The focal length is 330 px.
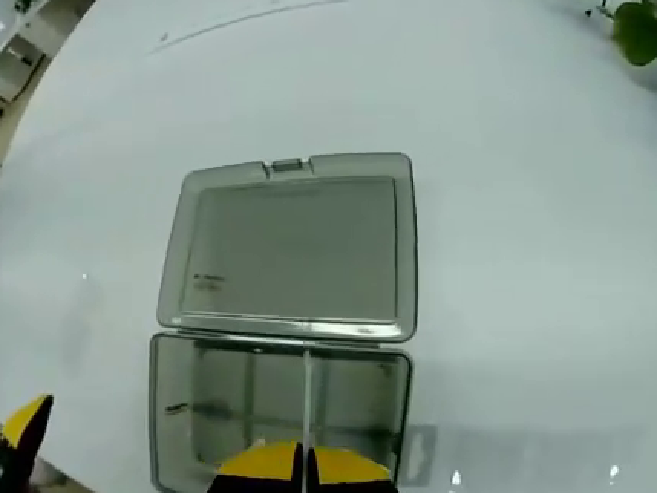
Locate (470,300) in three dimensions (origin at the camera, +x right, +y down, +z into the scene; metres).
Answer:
(0.093, 0.032, 0.194)

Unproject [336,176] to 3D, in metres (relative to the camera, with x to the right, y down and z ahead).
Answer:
(0.005, -0.045, 0.207)

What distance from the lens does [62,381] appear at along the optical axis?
240mm

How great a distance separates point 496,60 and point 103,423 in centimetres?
51.0

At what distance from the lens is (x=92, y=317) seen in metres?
0.249

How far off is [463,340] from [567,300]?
8.6 centimetres

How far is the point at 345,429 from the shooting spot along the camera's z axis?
0.185m

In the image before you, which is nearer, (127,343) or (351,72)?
(127,343)

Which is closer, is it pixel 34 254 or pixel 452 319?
pixel 452 319

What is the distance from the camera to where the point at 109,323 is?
0.797 feet

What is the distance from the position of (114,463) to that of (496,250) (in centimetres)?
37.7

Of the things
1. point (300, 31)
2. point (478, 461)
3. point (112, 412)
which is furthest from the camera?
point (300, 31)

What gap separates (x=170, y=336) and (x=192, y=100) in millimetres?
244

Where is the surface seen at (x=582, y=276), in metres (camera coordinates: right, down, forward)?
(0.185, 0.012, 0.182)

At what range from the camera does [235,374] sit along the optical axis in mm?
208

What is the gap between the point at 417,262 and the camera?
17.4 centimetres

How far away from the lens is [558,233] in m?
0.193

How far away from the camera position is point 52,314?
0.871 feet

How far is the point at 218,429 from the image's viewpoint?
0.653 ft

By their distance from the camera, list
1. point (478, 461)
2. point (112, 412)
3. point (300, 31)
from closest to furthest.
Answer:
point (478, 461) → point (112, 412) → point (300, 31)

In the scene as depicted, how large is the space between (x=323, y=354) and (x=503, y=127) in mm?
223

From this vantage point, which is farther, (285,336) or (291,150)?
(291,150)

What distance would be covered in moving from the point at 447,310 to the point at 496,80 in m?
0.211
